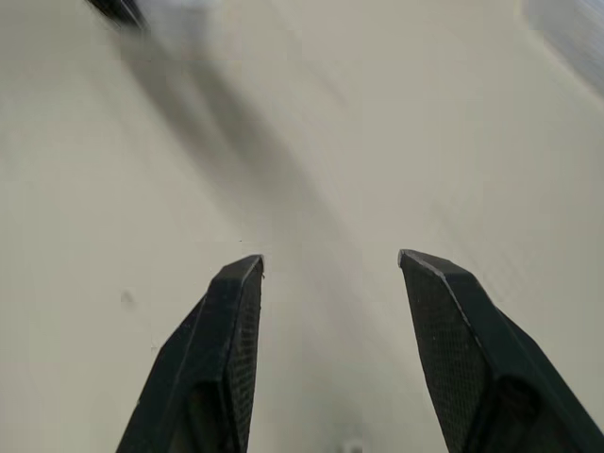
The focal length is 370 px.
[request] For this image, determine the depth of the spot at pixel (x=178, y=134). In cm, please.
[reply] About 28.5 cm.
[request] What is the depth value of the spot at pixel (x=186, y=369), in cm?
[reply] About 6.0 cm.
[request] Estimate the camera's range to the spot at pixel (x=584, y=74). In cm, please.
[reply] About 38.9 cm.
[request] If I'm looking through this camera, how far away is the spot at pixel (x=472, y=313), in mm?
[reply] About 66 mm.
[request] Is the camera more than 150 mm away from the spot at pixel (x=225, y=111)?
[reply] Yes.
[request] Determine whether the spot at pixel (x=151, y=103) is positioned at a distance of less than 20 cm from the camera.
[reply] No.
